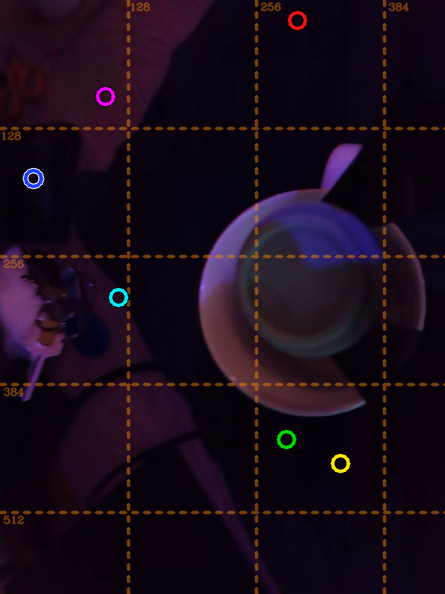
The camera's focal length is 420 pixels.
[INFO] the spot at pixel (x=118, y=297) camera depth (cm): 29
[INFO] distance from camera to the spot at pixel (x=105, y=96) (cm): 31
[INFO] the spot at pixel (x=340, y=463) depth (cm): 20
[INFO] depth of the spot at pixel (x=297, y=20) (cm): 24
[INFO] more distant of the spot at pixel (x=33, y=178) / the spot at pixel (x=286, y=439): spot at pixel (x=33, y=178)
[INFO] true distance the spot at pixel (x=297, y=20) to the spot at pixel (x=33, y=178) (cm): 21
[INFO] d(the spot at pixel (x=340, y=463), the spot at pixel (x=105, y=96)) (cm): 29
